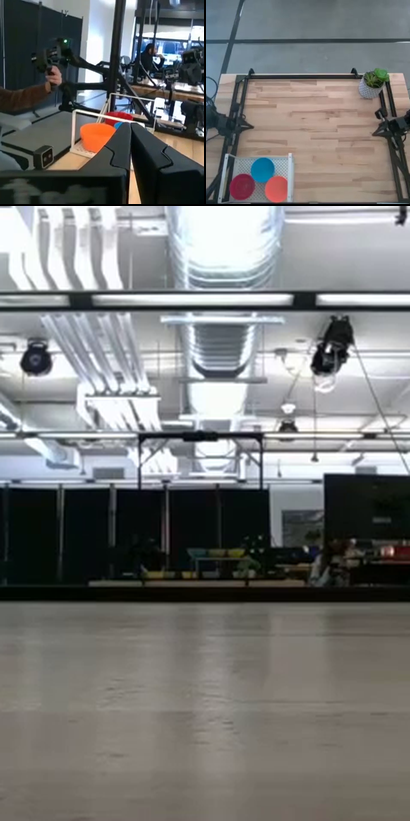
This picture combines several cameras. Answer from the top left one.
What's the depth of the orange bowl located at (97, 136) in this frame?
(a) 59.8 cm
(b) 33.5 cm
a
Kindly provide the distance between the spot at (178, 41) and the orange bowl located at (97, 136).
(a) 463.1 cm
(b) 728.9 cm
a
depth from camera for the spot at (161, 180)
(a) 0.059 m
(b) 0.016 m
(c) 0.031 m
a
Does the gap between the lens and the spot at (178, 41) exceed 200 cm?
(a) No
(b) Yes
b
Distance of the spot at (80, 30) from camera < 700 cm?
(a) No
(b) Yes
b
